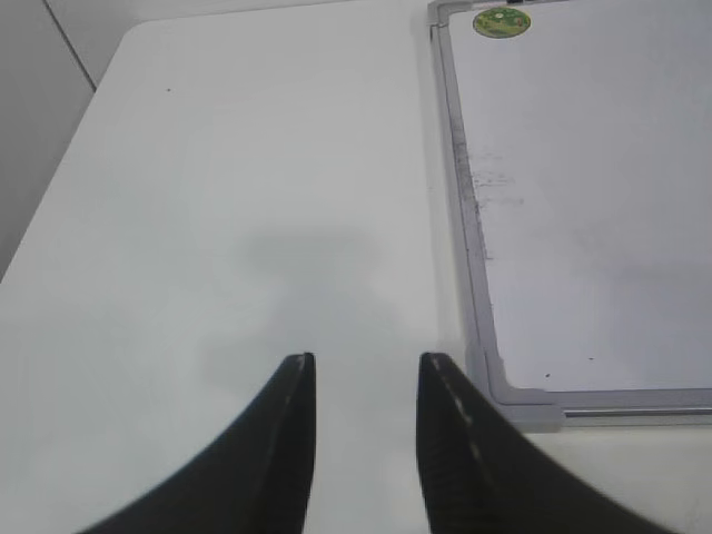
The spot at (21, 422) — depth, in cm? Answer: 34.7 centimeters
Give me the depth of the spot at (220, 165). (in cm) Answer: 47.3 centimeters
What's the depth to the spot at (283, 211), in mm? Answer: 431 millimeters
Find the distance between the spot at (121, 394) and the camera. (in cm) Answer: 35.0 centimeters
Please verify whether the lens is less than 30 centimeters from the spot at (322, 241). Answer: No
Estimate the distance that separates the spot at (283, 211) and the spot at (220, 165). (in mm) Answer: 85 millimeters
